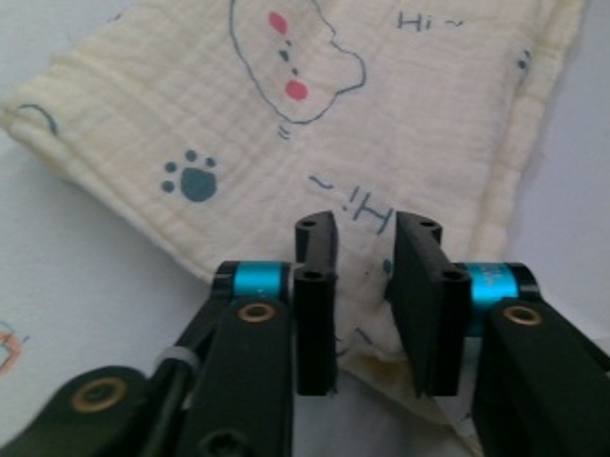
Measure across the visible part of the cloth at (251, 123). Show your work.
Actual size ≈ 13.7 cm
Endpoints: (57, 57), (511, 212)
Apparent size = √((511 - 57)² + (212 - 57)²) = 480 px
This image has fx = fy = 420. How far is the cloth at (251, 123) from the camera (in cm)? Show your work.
Depth = focal length · actual size / apparent size = 420 · 13.7 / 480 = 12.0 cm
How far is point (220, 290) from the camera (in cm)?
7.9
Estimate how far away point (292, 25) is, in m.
0.15
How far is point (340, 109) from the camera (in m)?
0.14
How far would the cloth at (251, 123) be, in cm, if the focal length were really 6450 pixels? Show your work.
Depth = focal length · actual size / apparent size = 6450 · 13.7 / 480 = 184.1 cm
